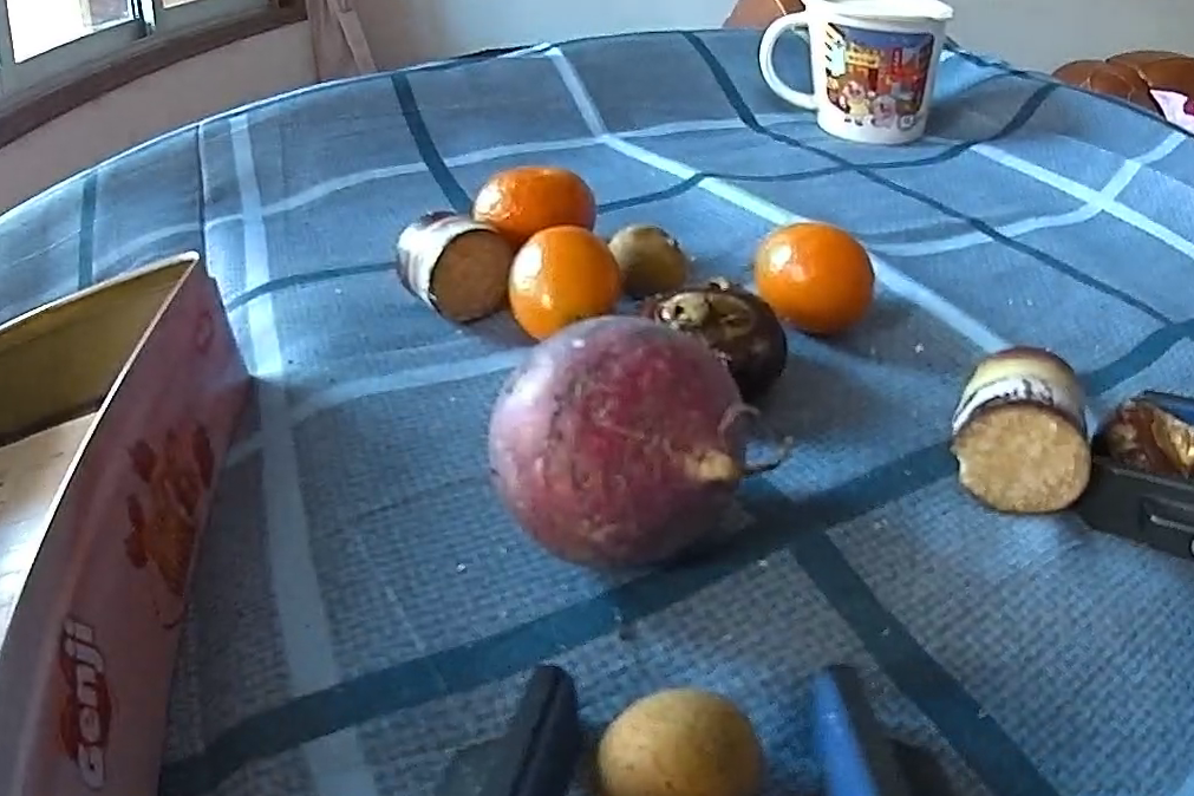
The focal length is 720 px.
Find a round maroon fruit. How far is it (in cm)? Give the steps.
Location: (618, 434)
Edge pixels: (555, 554), (678, 332)
Apparent size = sqrt((678 - 555)^2 + (554 - 332)^2) = 254 px
Real size: about 4.7 cm
Depth = focal length * real size / apparent size = 720 * 4.7 / 254 = 13.3 cm
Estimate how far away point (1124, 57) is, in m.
1.893
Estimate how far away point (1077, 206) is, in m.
0.334
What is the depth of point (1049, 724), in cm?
12.0
